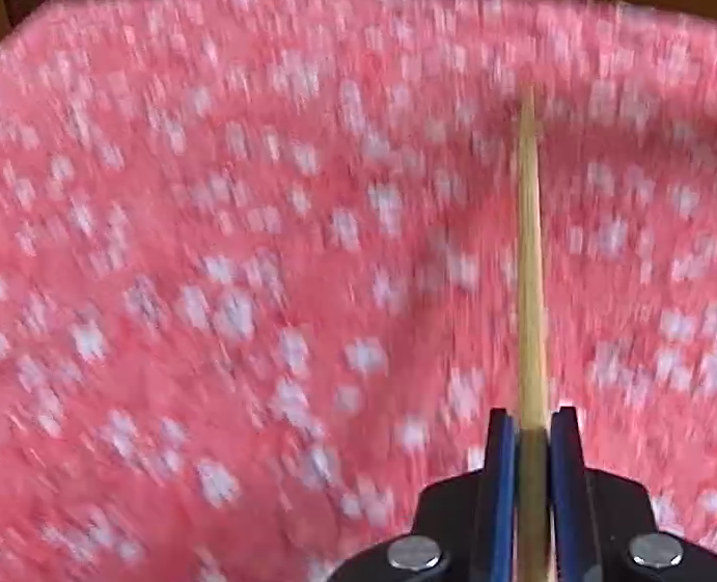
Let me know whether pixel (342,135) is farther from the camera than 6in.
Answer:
yes
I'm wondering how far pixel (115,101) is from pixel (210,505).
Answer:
8.1in
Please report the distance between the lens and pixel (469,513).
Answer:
3.5in
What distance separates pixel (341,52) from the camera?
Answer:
11.5in
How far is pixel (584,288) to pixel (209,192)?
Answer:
5.4in
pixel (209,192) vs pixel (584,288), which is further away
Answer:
pixel (209,192)
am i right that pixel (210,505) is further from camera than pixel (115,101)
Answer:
no
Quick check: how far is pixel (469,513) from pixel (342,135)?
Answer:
7.3in
